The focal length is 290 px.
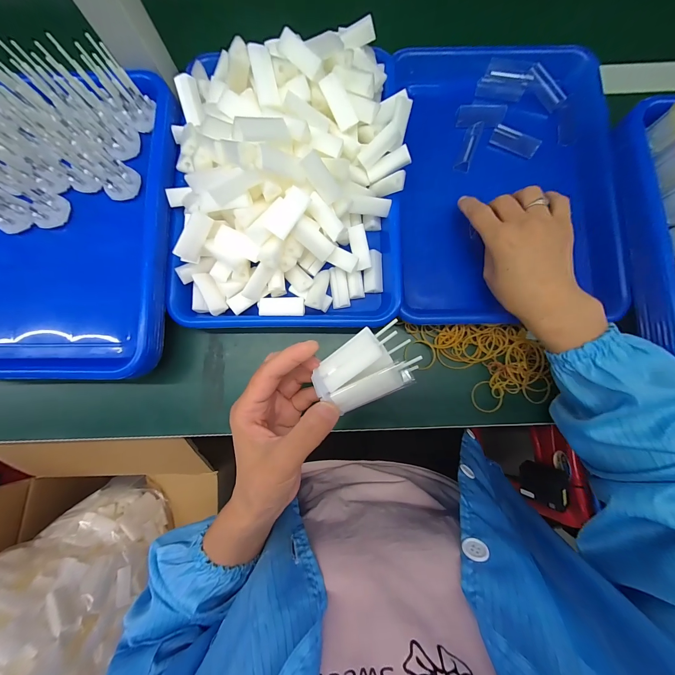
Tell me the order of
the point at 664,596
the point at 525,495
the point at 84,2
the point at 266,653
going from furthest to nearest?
the point at 525,495 > the point at 84,2 > the point at 664,596 > the point at 266,653

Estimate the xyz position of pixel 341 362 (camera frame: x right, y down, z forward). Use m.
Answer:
(0.003, 0.018, 0.204)

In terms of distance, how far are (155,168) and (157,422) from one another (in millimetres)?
269

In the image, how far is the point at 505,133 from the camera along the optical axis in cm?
34.4

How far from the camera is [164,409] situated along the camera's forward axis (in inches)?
12.53

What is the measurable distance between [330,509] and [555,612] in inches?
8.07

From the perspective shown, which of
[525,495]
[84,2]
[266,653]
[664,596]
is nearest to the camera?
[266,653]

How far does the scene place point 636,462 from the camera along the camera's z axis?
0.238 meters

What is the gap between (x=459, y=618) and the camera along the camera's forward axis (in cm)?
19.7

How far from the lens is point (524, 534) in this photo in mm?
305

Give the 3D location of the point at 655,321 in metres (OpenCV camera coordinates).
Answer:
(0.310, -0.015, 0.282)

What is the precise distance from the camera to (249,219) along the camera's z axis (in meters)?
0.263

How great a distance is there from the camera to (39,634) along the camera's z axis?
322 mm

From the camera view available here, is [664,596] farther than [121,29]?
No

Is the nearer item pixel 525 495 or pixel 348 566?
pixel 348 566

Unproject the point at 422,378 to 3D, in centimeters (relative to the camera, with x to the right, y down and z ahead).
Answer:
(10.4, 5.0, 35.5)

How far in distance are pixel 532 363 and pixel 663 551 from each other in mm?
167

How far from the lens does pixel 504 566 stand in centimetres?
22.6

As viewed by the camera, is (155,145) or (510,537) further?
(155,145)

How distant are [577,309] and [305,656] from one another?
1.038ft

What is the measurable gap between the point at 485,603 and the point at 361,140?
0.414 m

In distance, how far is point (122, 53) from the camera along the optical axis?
0.300 metres

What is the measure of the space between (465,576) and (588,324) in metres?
0.224
